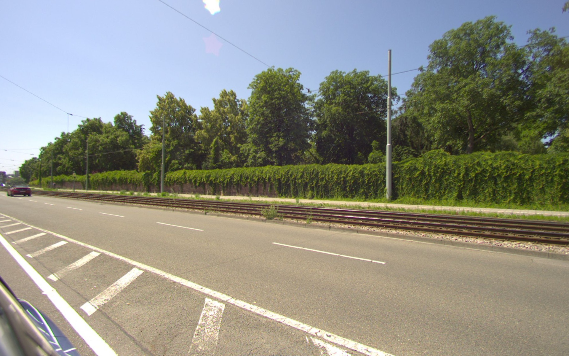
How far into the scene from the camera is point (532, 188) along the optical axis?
15.8m

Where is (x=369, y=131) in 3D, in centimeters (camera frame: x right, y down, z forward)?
(1056, -523, 3504)

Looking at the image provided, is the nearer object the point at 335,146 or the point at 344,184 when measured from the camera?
the point at 344,184

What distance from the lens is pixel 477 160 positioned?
57.2 ft

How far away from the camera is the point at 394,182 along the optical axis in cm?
2051

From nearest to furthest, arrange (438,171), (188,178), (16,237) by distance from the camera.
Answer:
(16,237) → (438,171) → (188,178)

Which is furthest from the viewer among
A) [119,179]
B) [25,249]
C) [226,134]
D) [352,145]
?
[119,179]

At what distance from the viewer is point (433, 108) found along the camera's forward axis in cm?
2296

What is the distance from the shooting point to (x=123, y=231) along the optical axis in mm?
9260

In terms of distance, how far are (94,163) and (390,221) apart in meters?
68.2

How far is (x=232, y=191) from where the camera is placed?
32170 mm

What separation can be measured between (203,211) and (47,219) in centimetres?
720

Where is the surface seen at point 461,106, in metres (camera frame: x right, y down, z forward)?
(15.78, -5.96, 25.69)

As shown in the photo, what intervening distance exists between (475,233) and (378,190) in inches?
507

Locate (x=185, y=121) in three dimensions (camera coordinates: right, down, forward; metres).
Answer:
(-15.48, -8.84, 48.23)

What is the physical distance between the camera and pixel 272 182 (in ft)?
91.8

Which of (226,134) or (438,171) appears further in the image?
(226,134)

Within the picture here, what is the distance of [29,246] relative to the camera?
23.1 ft

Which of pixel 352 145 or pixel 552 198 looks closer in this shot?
pixel 552 198

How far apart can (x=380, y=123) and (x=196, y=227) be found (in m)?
25.7

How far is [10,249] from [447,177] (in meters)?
20.3

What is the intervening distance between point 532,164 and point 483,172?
221 centimetres

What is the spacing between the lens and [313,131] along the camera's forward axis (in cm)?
3174
